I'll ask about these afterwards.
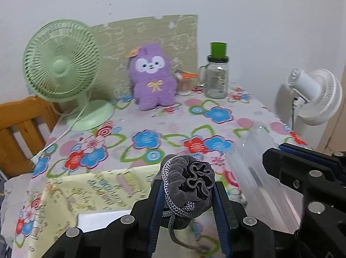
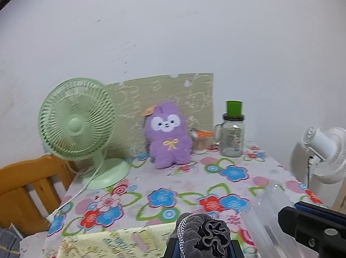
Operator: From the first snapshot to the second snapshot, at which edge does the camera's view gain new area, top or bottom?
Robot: top
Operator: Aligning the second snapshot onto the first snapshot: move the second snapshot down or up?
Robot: up
